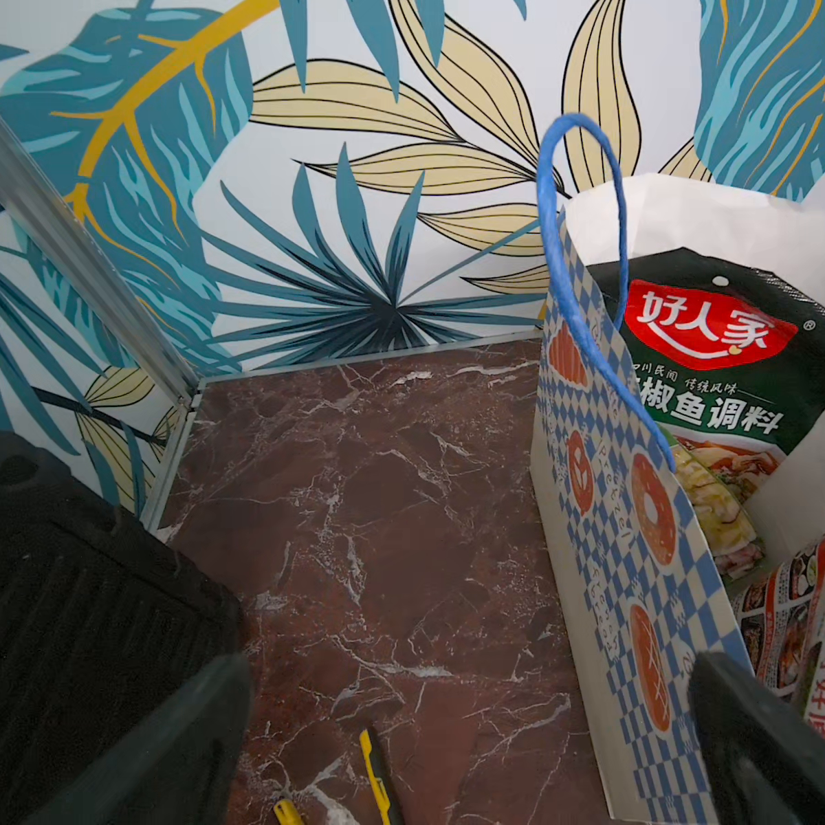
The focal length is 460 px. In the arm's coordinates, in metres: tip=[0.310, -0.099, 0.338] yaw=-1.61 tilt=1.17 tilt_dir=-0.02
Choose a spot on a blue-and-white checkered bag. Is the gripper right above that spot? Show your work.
Blue-and-white checkered bag: at (615, 500)
Where the gripper would land: (486, 786)
Error right in the picture ≈ 0.068 m
Error up in the picture ≈ 0.090 m
Picture right, in the arm's axes = (cos(yaw), sin(yaw)) = (cos(-1.61), sin(-1.61)) = (-0.039, -0.999)
Picture up, in the arm's axes = (-sin(yaw), cos(yaw)) = (0.999, -0.039)
Move = error right * picture right + error up * picture up = 0.068 * (-0.039, -0.999) + 0.090 * (0.999, -0.039) = (0.087, -0.071) m
New position = tip + move = (0.310, -0.099) + (0.087, -0.071) = (0.397, -0.170) m
Length of the move = sqrt(0.087^2 + (-0.071)^2) = 0.112 m
Lined up (within 0.02 m)? 0.112 >= 0.02, so no
